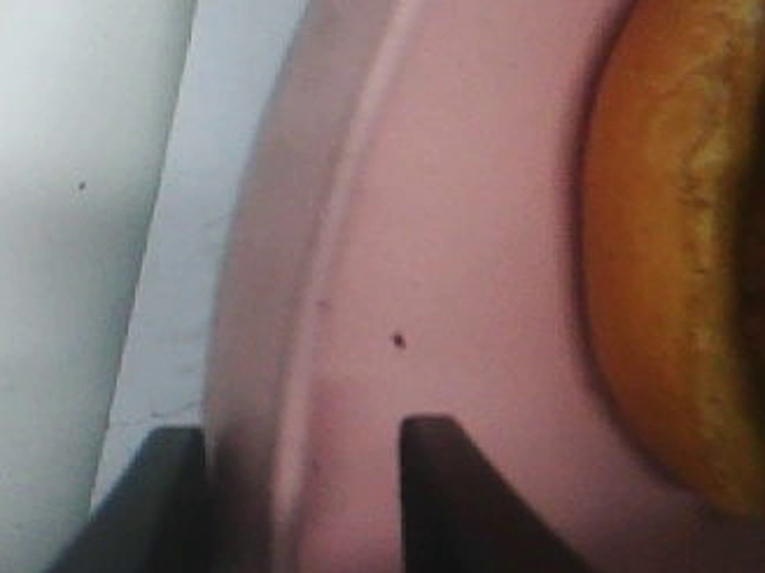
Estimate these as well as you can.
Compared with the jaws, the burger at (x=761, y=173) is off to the right.
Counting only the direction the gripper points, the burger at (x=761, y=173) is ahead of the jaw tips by 6 cm.
